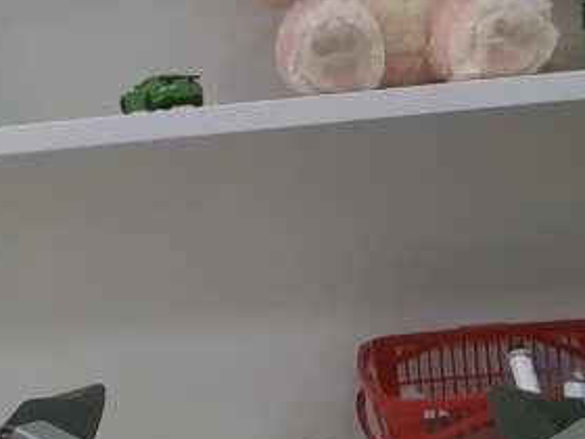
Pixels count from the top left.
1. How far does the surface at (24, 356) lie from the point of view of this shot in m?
0.798 m
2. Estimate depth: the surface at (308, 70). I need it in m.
0.545 m
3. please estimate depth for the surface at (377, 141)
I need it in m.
0.771 m
